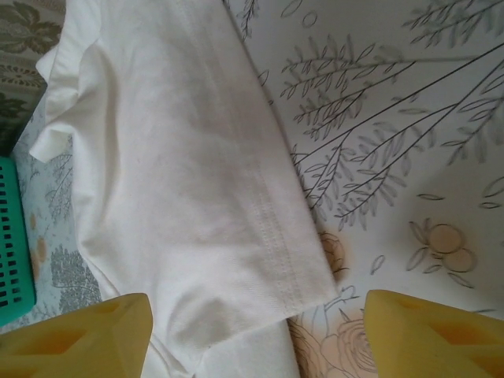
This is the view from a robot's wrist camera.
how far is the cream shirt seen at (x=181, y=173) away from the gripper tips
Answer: 8.4 cm
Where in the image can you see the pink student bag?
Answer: I can't see the pink student bag here.
